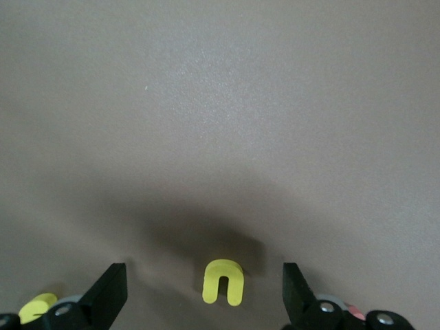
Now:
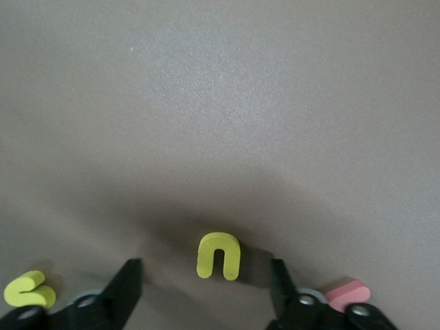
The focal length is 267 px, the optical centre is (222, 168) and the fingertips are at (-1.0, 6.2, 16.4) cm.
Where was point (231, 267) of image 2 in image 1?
[235, 293]
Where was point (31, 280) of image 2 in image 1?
[44, 302]
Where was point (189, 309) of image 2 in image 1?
out of view
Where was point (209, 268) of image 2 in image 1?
[214, 294]
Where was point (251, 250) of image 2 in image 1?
[253, 277]
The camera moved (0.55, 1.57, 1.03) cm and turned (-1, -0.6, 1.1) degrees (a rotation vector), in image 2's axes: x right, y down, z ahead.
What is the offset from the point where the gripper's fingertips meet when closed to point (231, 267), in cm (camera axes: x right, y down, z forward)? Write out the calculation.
In image 1: (235, 293)
Lens distortion: small
Without the rotation = (235, 293) rotated by (1, 0.6, -1.1) degrees = (240, 287)
Parallax in y = 287 - 267 = 20 px
Pixels from centre = 287 - 168 = 119 px
Depth = (focal length * move down - pixels from centre * move ahead) / parallax = (267 * 1.57 - 119 * 1.03) / 20 = (419.19 - 122.57) / 20 = 296.62 / 20 = 14.8 cm
Right of the camera = (x - centre x) * depth / focal length = (231 - 222) * 14.8 / 267 = 0.5 cm
Down from the camera = (y - centre y) * depth / focal length = (267 - 168) * 14.8 / 267 = 5.5 cm
Offset = (right, down, depth) - fingertips = (0.5, 5.5, 14.8) - (-1.0, 6.2, 16.4) = (1.5, -0.7, -1.6) cm
Is that point where the fingertips would close? yes
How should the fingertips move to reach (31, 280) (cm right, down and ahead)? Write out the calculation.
In image 1: (44, 302)
Lens distortion: small
Without the rotation = (44, 302) rotated by (1, 0.6, -1.1) degrees = (52, 299)
Parallax in x = 52 - 31 = 21 px
Pixels from centre = 52 - 222 = -170 px
Depth = (focal length * move right - pixels from centre * move ahead) / parallax = (267 * 0.55 - (-170) * 1.03) / 21 = (146.85 - (-175.1)) / 21 = 321.95 / 21 = 15.3 cm
Right of the camera ~ -11.1 cm
Down from the camera ~ 6.5 cm
Offset = (right, down, depth) - fingertips = (-11.1, 6.5, 15.3) - (-1.0, 6.2, 16.4) = (-10.1, 0.3, -1.1) cm
Is that point where the fingertips would close? no
